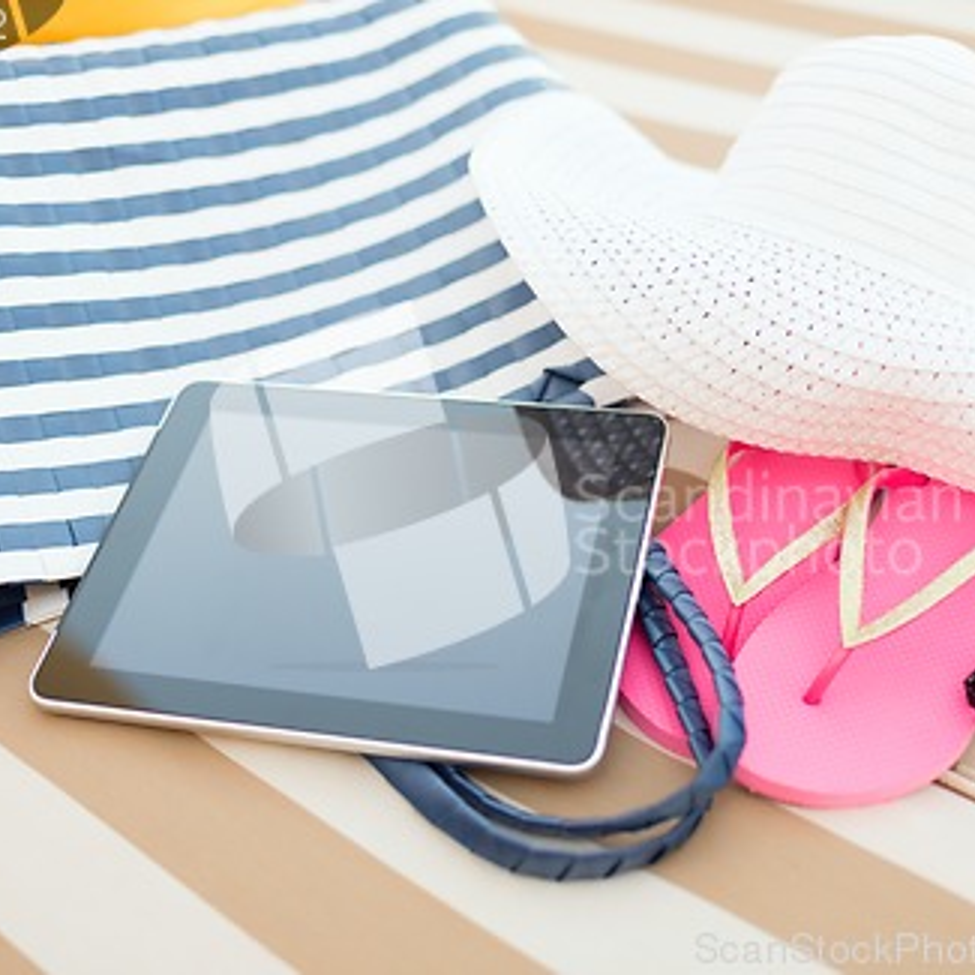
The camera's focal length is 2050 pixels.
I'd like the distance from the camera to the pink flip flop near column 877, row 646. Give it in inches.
Approx. 36.4 inches
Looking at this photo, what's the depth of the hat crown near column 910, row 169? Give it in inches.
Approx. 37.7 inches
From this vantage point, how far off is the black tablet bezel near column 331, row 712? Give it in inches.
Approx. 35.1 inches
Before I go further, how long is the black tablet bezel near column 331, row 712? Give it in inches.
Approx. 9.5 inches
